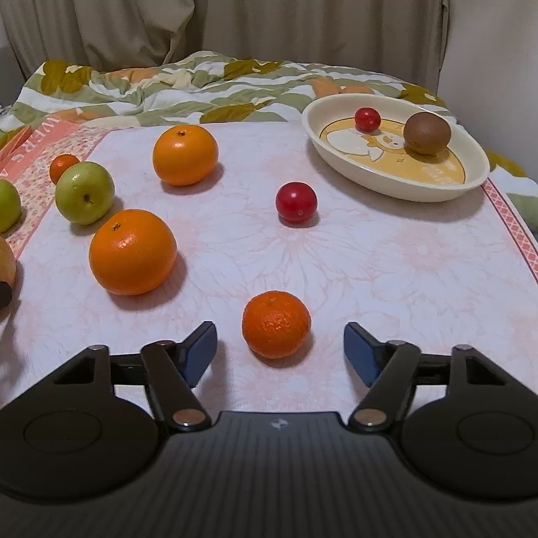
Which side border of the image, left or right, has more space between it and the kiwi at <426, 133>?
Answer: left
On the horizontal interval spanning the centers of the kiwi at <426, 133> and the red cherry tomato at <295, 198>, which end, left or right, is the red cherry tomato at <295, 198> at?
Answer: left
